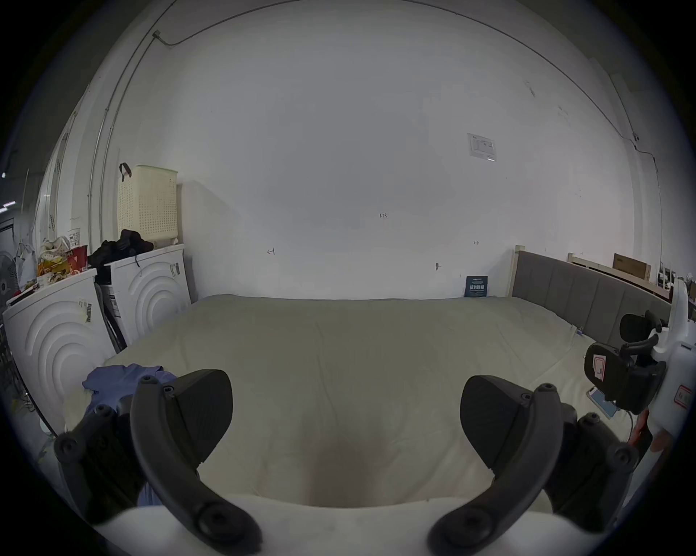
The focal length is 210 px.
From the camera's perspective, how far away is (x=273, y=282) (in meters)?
1.184

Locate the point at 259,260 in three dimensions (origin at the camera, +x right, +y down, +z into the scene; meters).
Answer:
(-0.532, -0.111, 1.152)

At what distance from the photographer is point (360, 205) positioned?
1.073 metres

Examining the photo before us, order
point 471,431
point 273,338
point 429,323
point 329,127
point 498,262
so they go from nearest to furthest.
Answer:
point 471,431 < point 273,338 < point 429,323 < point 329,127 < point 498,262

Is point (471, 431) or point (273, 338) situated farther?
point (273, 338)

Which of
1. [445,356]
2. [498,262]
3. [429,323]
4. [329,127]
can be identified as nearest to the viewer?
[445,356]

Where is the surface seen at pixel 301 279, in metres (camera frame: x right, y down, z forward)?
(-0.275, 0.005, 1.178)

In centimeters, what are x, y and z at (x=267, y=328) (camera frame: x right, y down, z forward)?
(-32.8, 19.8, 77.5)

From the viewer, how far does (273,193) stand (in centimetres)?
105.6

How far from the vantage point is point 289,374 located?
1.708 feet

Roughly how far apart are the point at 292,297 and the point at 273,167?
78.4 cm

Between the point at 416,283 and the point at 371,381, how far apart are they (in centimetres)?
79.8

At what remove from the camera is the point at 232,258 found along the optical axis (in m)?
1.149

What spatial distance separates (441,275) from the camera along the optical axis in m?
1.165

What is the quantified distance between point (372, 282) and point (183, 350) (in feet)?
3.233

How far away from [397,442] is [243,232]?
1.236m

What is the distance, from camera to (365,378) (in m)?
0.513

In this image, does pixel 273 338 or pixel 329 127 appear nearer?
pixel 273 338

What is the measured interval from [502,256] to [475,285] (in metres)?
0.282

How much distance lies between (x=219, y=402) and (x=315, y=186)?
113.4 centimetres

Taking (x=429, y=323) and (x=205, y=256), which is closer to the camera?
(x=429, y=323)

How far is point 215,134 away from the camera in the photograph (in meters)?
0.937

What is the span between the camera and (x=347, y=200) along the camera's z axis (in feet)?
3.500
